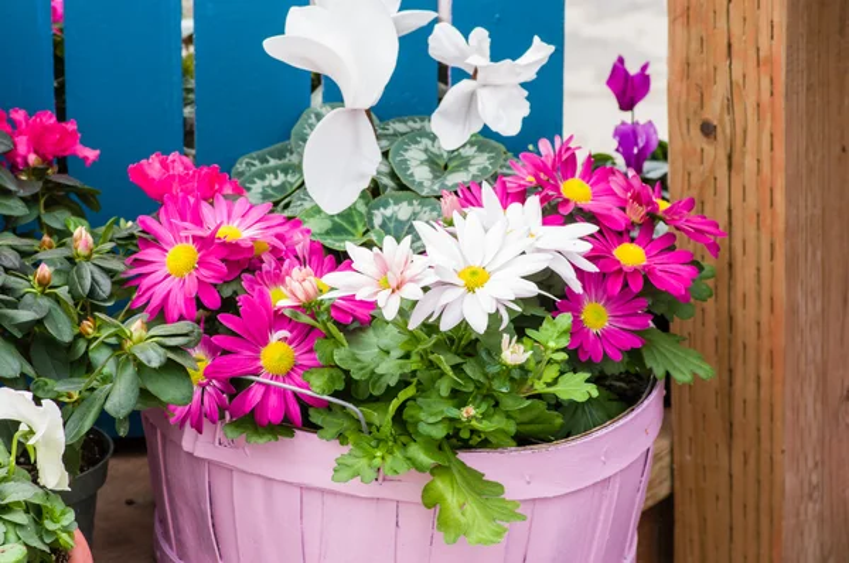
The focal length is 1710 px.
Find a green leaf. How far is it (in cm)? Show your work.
Location: (442, 163)
Endpoints: (392, 164), (503, 160)
Apparent size = sqrt((503 - 392)^2 + (164 - 160)^2) = 111 px
True size ≈ 6.4 cm
Distance from the camera = focal length * true size / apparent size = 1710 * 6.4 / 111 = 98.6 cm
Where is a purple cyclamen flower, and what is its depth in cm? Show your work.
Location: (628, 84)
Endpoints: (620, 55), (633, 109)
Apparent size = sqrt((633 - 620)^2 + (109 - 55)^2) = 56 px
True size ≈ 3.5 cm
Distance from the camera = focal length * true size / apparent size = 1710 * 3.5 / 56 = 106.9 cm
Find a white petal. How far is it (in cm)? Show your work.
Location: (340, 159)
Endpoints: (327, 212), (353, 109)
Apparent size = sqrt((353 - 327)^2 + (212 - 109)^2) = 106 px
True size ≈ 5.2 cm
Distance from the camera = focal length * true size / apparent size = 1710 * 5.2 / 106 = 83.9 cm
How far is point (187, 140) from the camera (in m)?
1.042
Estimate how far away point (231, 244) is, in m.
0.830
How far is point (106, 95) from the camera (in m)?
1.008
